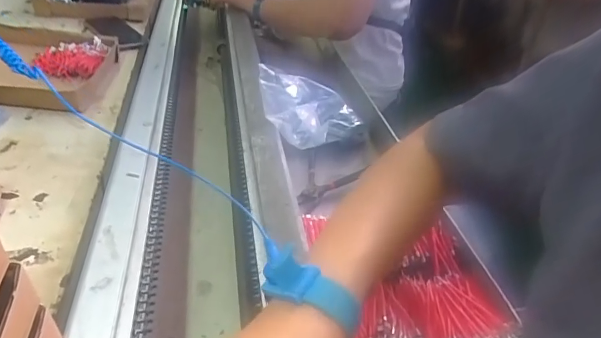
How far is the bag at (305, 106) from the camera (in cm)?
62.7
